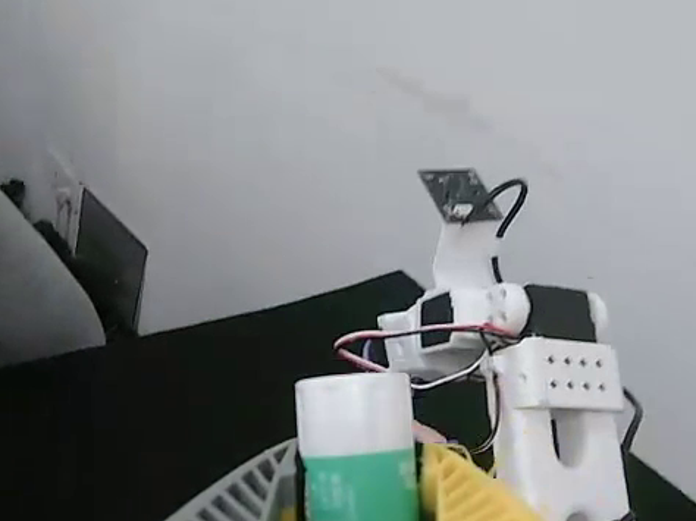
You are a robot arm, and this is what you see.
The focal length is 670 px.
How far from the point at (589, 6) is the point at (113, 279) in cm? 110.9
Which is closest to the camera between the point at (128, 438) and the point at (658, 492)? point at (128, 438)
between the point at (378, 173) and the point at (589, 6) which is further from camera point at (378, 173)
